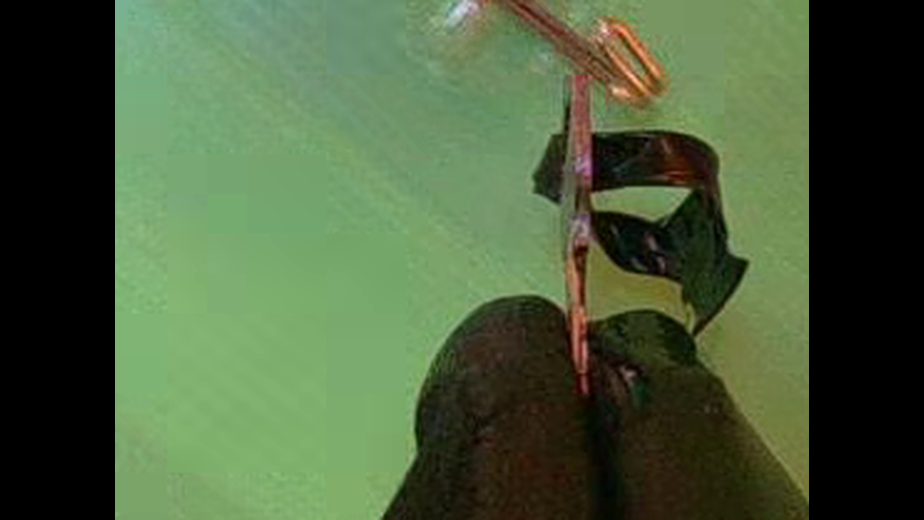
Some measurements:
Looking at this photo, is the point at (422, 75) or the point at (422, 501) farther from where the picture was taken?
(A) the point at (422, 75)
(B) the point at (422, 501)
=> (A) the point at (422, 75)
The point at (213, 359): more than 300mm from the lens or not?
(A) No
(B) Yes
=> (A) No
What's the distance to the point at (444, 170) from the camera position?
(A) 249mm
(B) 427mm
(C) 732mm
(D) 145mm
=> (D) 145mm
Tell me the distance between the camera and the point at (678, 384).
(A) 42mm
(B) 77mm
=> (B) 77mm
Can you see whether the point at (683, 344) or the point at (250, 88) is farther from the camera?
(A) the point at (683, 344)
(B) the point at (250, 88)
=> (B) the point at (250, 88)
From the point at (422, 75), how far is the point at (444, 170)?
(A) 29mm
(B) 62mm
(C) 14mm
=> (C) 14mm
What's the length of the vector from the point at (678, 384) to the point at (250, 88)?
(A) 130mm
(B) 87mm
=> (B) 87mm
